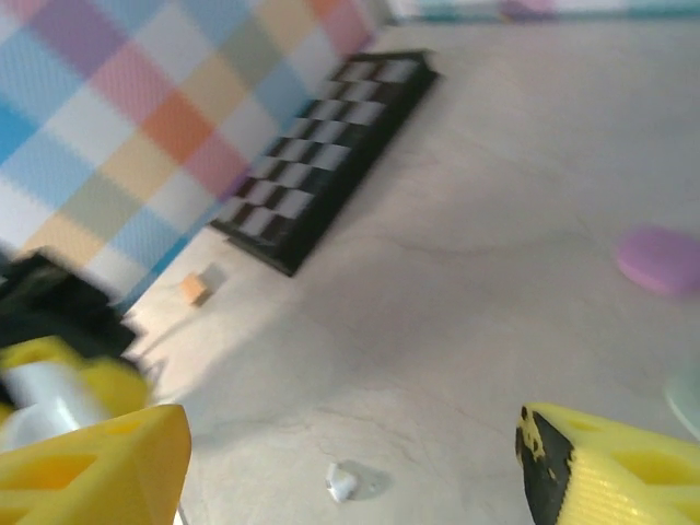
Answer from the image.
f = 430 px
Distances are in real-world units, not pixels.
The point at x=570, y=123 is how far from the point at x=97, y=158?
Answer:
641 mm.
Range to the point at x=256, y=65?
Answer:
725 mm.
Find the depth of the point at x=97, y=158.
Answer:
645 mm.
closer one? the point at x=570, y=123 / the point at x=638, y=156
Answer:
The point at x=638, y=156.
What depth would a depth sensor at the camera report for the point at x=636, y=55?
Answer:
446 mm.
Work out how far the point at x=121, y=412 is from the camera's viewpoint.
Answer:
170 mm.
